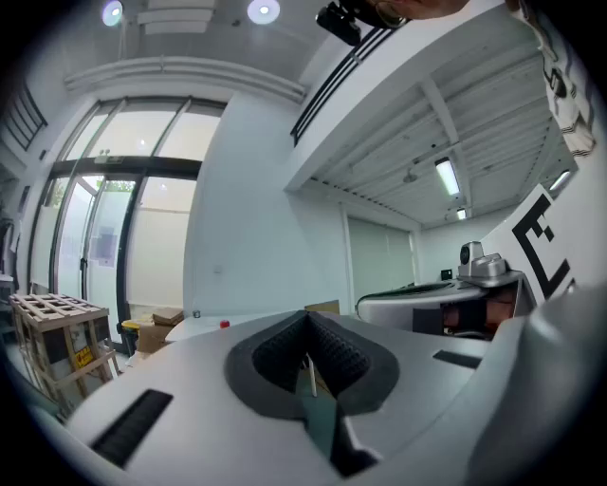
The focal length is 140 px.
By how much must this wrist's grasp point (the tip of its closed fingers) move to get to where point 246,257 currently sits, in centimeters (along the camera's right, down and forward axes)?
(-69.0, 13.8, 147.5)

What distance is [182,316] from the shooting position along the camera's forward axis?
1.075 metres

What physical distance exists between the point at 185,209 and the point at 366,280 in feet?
10.765

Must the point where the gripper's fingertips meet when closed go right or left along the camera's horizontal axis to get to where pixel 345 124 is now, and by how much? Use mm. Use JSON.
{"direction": "right", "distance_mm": 354}

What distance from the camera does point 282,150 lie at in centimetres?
214.8

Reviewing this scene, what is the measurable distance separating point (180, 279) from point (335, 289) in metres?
2.151

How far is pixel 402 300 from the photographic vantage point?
0.295 feet

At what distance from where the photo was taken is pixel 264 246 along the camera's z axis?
1720mm

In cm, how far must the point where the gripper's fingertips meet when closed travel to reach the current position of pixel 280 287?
171.7

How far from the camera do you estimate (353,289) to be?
7.454 ft

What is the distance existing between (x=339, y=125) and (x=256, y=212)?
1.329 metres

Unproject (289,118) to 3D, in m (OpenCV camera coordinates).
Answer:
(-0.314, -2.552, 2.419)

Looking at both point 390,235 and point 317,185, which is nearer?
point 317,185

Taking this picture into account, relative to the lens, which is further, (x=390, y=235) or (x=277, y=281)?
(x=390, y=235)

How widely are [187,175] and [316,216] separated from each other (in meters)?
2.038

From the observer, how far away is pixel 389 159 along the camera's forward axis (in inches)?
67.33

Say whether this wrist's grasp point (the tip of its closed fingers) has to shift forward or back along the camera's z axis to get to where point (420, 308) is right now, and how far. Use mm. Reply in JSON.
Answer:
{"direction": "back", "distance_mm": 33}

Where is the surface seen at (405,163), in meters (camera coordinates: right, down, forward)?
(1.503, -1.161, 1.729)

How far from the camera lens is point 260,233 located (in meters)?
1.726

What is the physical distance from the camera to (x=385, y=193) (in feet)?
8.459

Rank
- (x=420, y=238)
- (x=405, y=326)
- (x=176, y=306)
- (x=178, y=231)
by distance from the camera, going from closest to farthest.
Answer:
1. (x=405, y=326)
2. (x=176, y=306)
3. (x=178, y=231)
4. (x=420, y=238)

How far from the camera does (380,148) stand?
60.53 inches

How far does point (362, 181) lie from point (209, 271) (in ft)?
8.549

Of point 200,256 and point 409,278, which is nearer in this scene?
point 200,256

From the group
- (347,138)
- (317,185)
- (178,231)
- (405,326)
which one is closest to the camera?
(405,326)

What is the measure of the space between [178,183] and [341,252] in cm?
273.7

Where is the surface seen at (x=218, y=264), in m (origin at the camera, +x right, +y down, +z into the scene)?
(-0.946, 0.254, 1.422)
